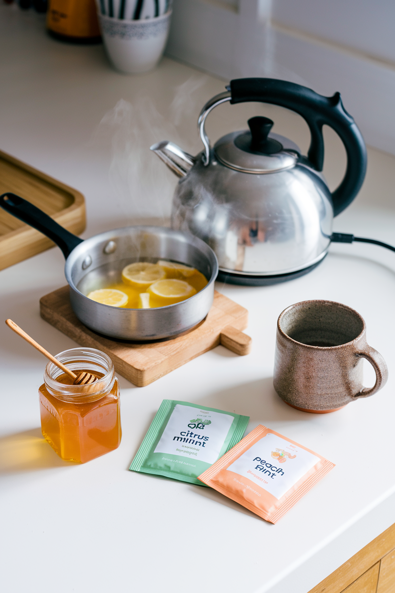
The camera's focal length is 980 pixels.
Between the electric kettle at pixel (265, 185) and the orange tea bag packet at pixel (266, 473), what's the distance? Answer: 30.9 cm.
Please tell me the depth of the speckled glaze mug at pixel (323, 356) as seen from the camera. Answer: 79.6 cm.
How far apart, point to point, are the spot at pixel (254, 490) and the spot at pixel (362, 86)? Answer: 71.0 cm.
